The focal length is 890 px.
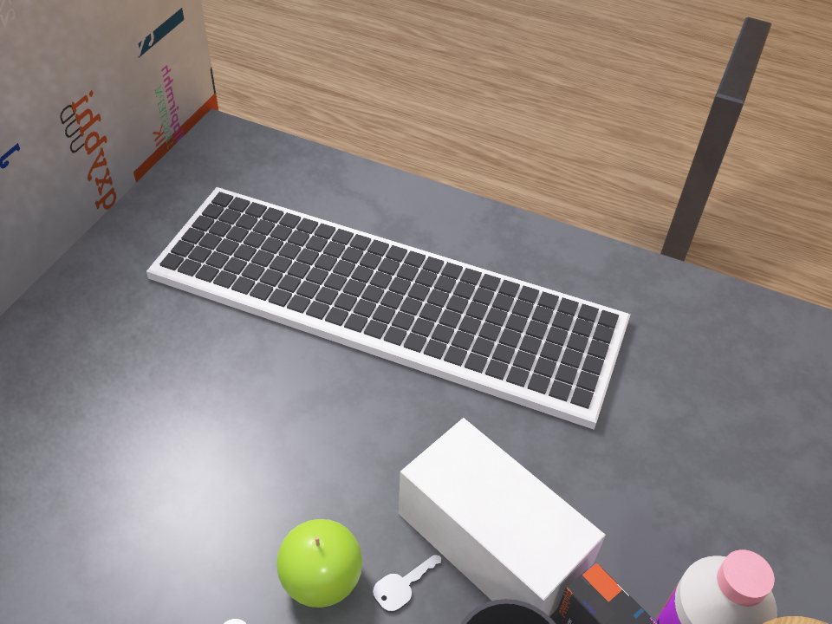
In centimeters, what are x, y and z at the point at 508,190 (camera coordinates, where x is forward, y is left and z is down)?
(208.5, -21.7, -28.6)

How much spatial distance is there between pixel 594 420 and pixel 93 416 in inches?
16.46

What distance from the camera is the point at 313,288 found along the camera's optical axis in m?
0.819

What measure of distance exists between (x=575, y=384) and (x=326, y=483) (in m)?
0.227

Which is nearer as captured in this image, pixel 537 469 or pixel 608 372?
pixel 537 469

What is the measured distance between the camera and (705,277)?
869mm

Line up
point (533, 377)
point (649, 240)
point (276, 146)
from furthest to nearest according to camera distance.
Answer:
point (649, 240) → point (276, 146) → point (533, 377)

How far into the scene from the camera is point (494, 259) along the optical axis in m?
0.875

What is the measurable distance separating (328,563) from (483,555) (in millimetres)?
107

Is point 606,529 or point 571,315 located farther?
point 571,315

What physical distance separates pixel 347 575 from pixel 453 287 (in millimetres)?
310

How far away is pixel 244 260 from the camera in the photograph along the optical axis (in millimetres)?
843

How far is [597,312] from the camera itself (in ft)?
2.664

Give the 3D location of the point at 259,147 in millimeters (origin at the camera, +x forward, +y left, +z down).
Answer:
(975, 172, -180)

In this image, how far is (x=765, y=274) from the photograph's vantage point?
193.5cm

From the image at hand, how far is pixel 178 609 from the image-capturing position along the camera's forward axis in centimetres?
63.5

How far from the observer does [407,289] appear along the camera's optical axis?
32.49 inches

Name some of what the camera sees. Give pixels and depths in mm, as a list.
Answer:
- keyboard (399, 303): 814 mm
- box (496, 519): 619 mm
